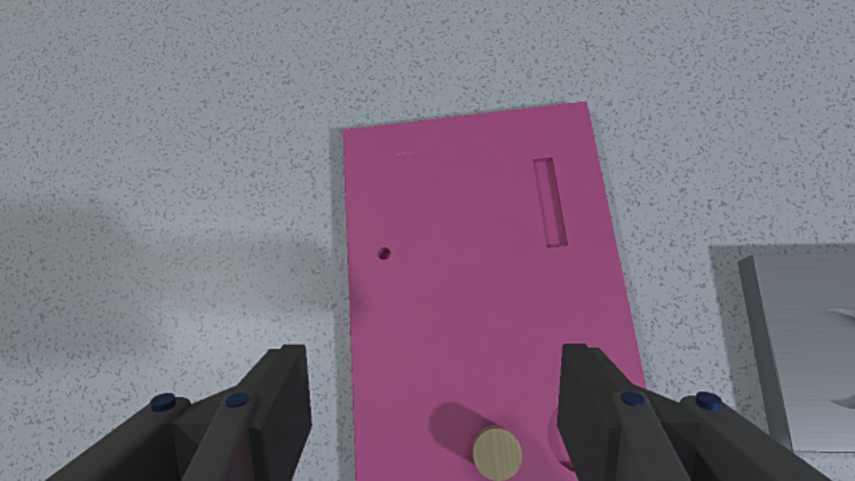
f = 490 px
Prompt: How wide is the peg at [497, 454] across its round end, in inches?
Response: 0.7

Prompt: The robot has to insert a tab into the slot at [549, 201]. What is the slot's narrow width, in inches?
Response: 0.4

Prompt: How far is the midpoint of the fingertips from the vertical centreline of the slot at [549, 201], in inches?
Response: 3.7

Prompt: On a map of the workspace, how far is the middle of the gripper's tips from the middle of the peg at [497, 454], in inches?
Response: 1.2

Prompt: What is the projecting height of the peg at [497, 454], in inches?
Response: 0.6

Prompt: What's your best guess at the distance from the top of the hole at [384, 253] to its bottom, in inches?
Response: 0.2

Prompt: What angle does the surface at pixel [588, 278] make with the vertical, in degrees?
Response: 90

